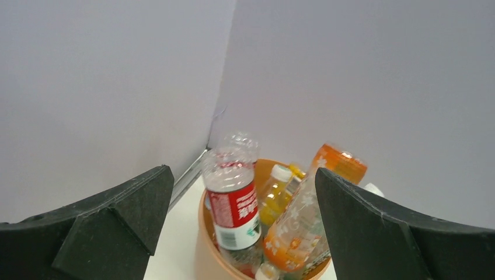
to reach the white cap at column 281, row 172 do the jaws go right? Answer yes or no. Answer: yes
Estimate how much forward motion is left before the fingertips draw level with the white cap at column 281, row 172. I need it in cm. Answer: The white cap at column 281, row 172 is 13.8 centimeters ahead.
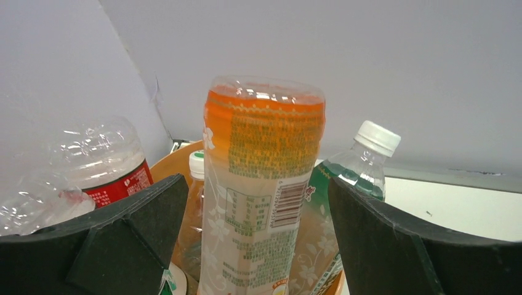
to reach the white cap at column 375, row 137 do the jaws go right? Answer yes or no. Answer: yes
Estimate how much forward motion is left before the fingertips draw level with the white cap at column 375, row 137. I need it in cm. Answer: The white cap at column 375, row 137 is 4.4 centimeters ahead.
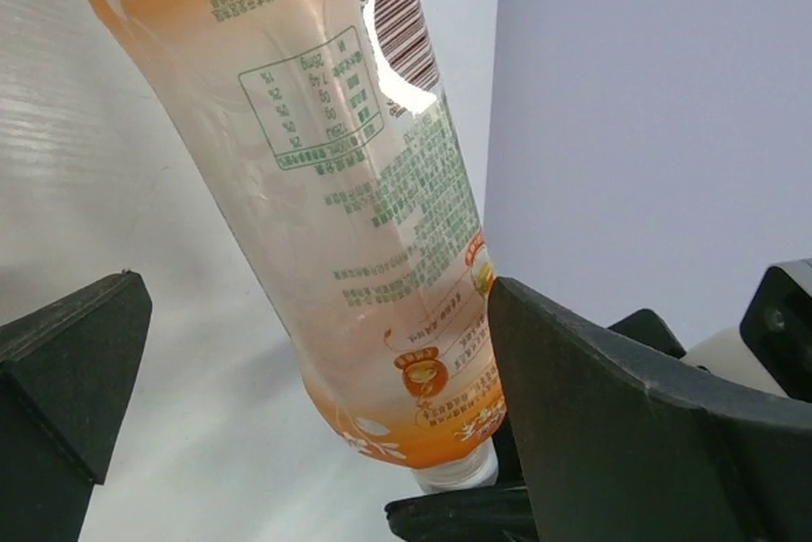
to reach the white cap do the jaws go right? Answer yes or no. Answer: yes
